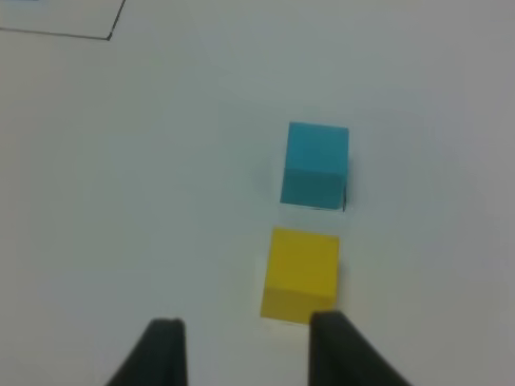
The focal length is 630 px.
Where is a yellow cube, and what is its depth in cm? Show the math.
Position in the image: (301, 274)
Opposite edges: (295, 323), (309, 232)
Size in pixels = sqrt((309 - 295)^2 + (323 - 232)^2) = 92 px
Actual size ≈ 5.5 cm
Depth = focal length * actual size / size in pixels = 630 * 5.5 / 92 = 37.7 cm
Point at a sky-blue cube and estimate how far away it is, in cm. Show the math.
Position in the image: (315, 163)
Opposite edges: (312, 207), (322, 124)
Size in pixels = sqrt((322 - 312)^2 + (207 - 124)^2) = 84 px
Actual size ≈ 5.7 cm
Depth = focal length * actual size / size in pixels = 630 * 5.7 / 84 = 42.8 cm
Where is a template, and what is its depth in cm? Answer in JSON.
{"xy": [76, 5], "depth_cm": 58.7}
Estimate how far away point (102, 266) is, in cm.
41.0
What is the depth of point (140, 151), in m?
0.474
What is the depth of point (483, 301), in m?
0.391
